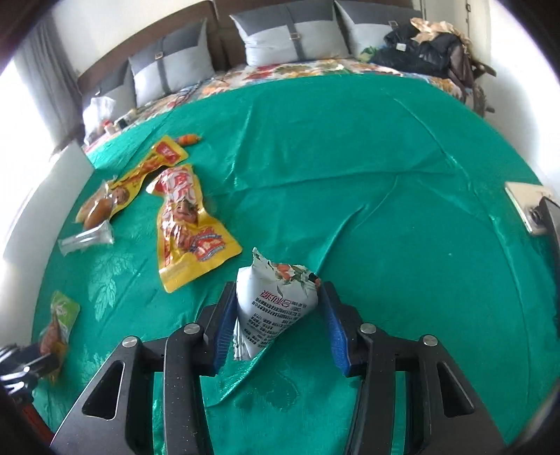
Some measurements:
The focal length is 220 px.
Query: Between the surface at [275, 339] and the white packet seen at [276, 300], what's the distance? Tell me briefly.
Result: 3.3 centimeters or so.
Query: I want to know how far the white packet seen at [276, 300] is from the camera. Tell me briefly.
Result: Depth: 9.9 centimeters.
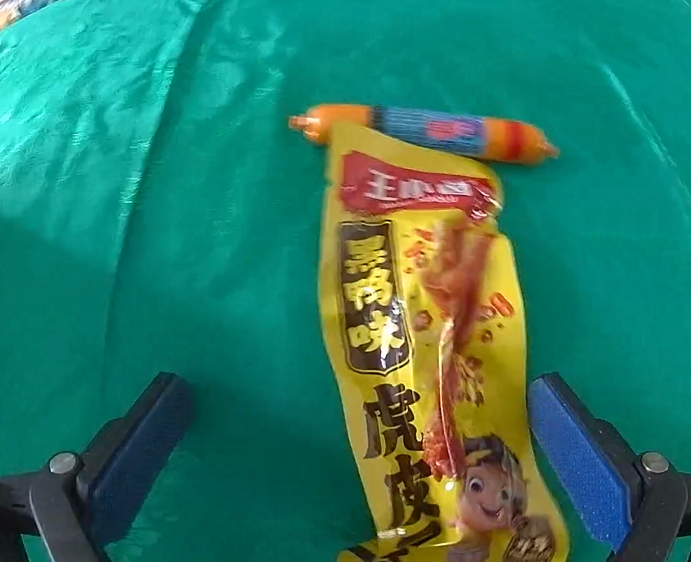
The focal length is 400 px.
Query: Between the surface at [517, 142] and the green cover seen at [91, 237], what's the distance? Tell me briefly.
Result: 16.6 centimeters or so.
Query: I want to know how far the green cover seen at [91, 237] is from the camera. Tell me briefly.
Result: Depth: 13.4 centimeters.
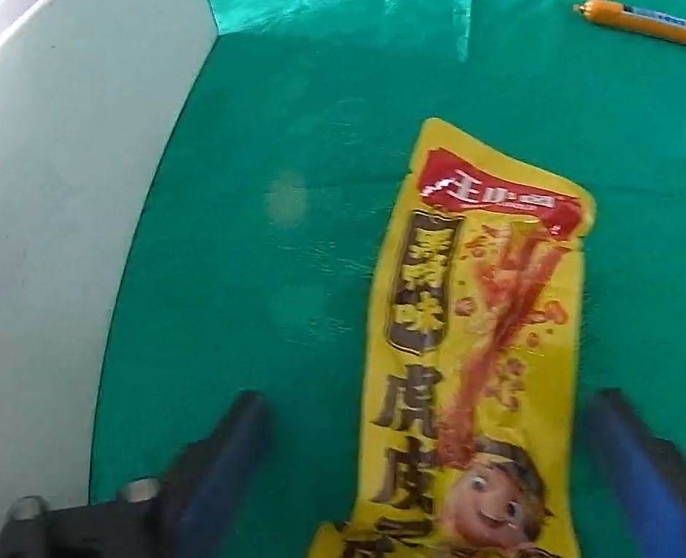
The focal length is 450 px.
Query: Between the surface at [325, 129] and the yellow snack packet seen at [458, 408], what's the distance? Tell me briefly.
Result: 13.0 centimeters or so.
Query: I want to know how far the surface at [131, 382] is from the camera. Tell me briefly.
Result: Depth: 14.3 centimeters.
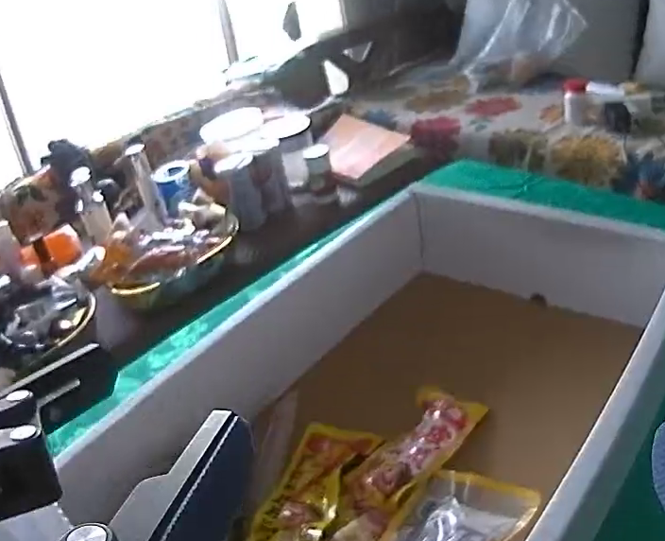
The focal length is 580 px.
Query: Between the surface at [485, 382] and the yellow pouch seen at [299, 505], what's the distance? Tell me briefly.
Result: 19.8 centimeters or so.
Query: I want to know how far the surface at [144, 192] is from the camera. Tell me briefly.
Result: Depth: 106.0 centimeters.
